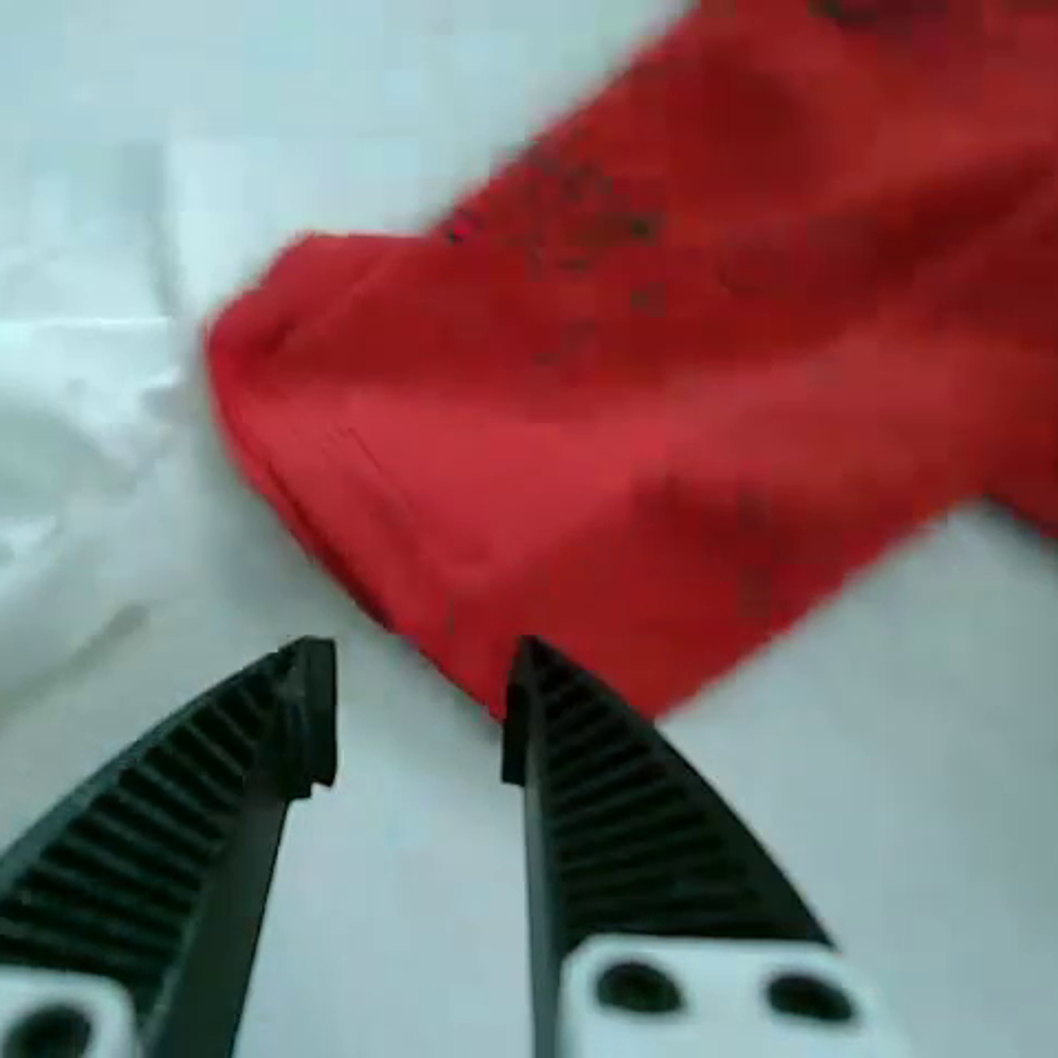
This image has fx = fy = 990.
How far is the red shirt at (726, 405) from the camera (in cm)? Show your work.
Actual size ≈ 12.2 cm
Edges: (607, 87), (804, 613)
Size in the image = √((804 - 607)² + (613 - 87)²) = 562 px
Depth = focal length · actual size / size in the image = 990 · 12.2 / 562 = 21.5 cm
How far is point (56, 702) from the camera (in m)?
0.244
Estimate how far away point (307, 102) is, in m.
0.250
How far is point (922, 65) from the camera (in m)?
0.204
